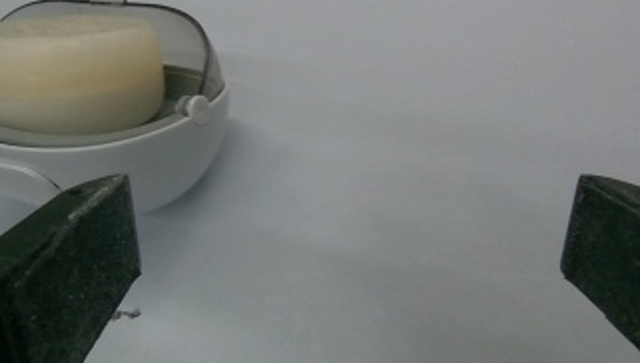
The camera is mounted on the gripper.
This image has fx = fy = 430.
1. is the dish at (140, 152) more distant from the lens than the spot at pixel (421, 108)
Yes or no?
no
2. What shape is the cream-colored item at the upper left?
thick and rounded, like a short cylinder
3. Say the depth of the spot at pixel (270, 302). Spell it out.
one hundred fifty millimetres
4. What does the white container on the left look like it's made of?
plastic
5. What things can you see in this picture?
soap, lidded dish, two gripper fingers, white surface
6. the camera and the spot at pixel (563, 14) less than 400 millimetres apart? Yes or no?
yes
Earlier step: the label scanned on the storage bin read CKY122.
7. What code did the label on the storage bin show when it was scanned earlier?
The storage bin's label read CKY122.
